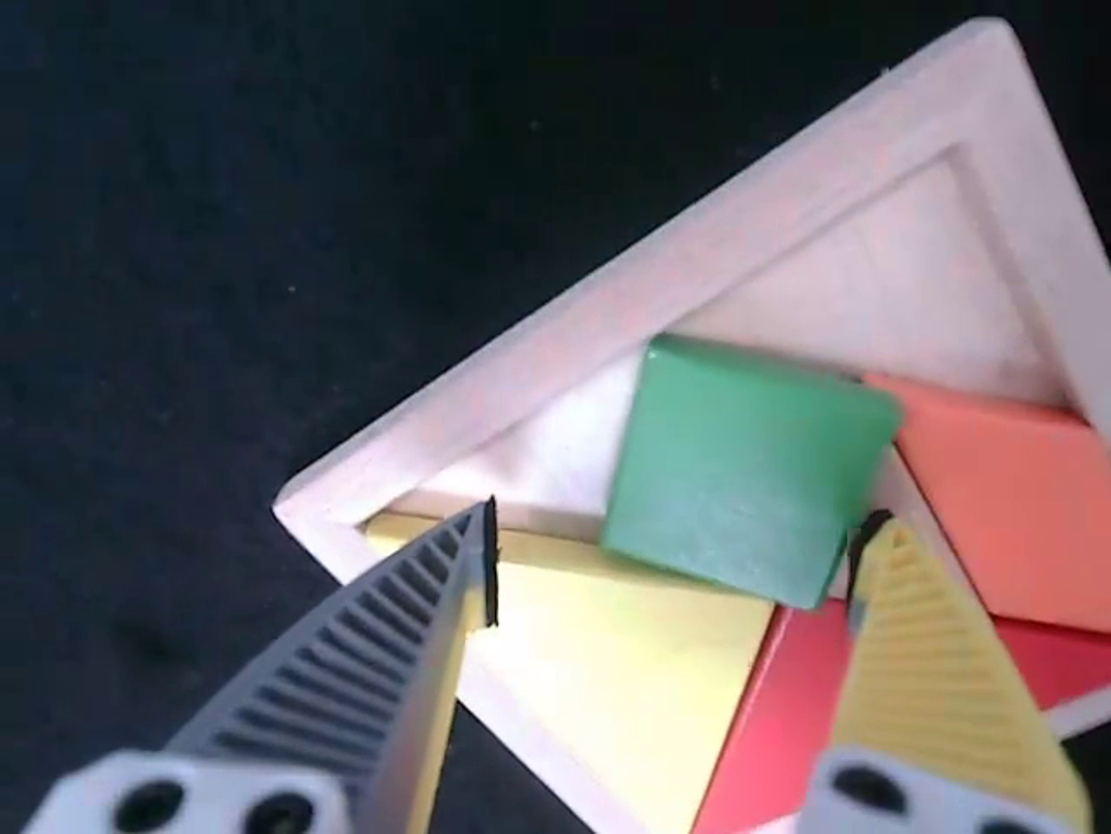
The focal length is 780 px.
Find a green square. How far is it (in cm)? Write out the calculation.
Location: (750, 452)
Edge pixels: (626, 435), (867, 506)
Size in the image = √((867 − 626)² + (506 − 435)²) = 251 px
Physical size ≈ 4.0 cm
Depth = focal length × physical size ÷ size in the image = 780 × 4.0 ÷ 251 = 12.4 cm
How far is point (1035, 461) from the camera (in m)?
0.124
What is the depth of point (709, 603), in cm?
14.0
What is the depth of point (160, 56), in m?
0.112
